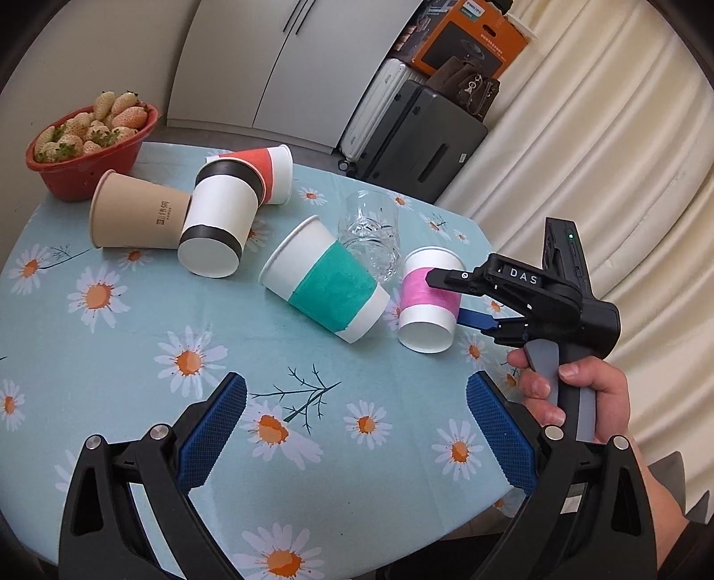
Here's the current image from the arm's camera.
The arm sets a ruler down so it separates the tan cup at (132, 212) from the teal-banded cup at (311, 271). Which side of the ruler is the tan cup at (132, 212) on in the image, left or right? Left.
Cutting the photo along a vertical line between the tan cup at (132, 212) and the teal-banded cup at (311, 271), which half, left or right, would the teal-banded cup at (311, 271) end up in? Right.
